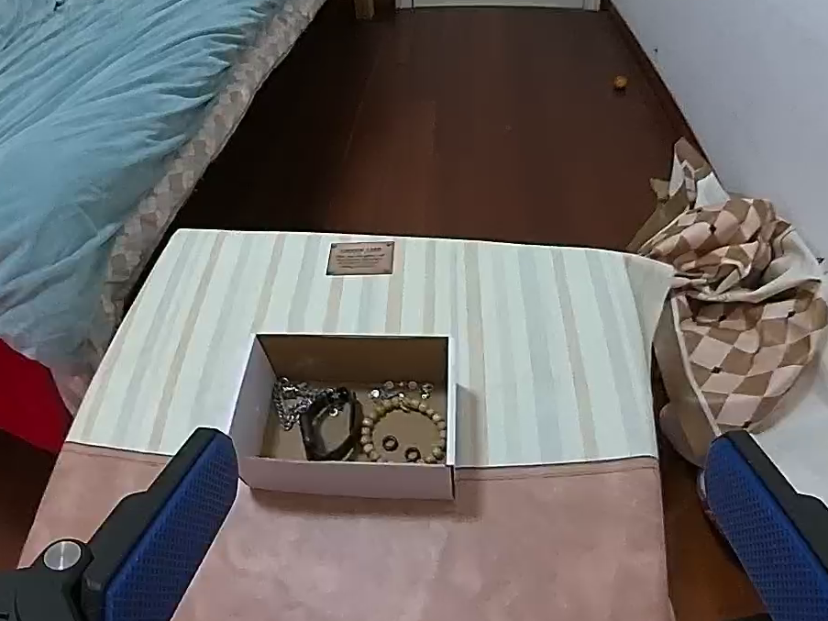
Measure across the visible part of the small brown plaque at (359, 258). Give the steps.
Actual span ≈ 7.6 cm
Edge pixels: (328, 258), (393, 258)
Span in pixels = 393 − 328 = 65 px
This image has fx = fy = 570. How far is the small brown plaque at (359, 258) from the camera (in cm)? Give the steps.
Distance = focal length × actual span / span in pixels = 570 × 7.6 / 65 = 66.6 cm
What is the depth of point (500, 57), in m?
2.00
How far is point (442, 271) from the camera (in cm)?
62.1
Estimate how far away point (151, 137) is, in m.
0.69
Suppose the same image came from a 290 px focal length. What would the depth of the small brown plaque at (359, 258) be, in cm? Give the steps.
Distance = focal length × actual span / span in pixels = 290 × 7.6 / 65 = 33.9 cm
